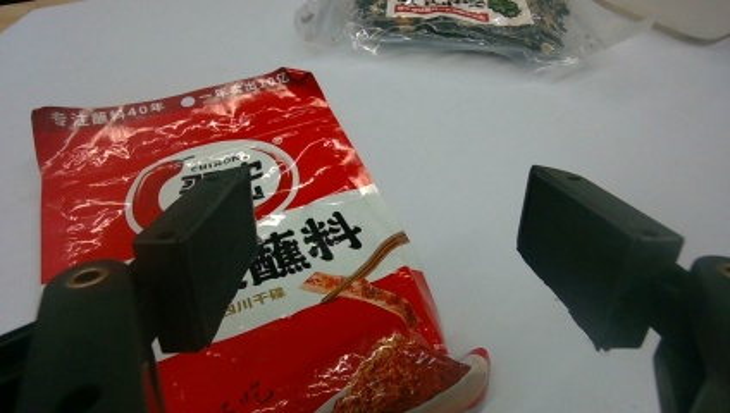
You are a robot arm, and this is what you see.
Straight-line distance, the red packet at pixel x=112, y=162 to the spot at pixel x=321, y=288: 5.3 in.
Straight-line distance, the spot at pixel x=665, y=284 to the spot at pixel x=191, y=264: 3.6 in.
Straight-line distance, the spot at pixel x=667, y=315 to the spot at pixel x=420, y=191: 5.7 in.
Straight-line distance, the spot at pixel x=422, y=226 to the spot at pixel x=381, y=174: 1.6 in.
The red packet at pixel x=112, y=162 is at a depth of 7.7 in.
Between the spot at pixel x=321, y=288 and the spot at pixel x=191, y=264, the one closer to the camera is the spot at pixel x=191, y=264.
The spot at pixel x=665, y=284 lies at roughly 2.8 in from the camera.
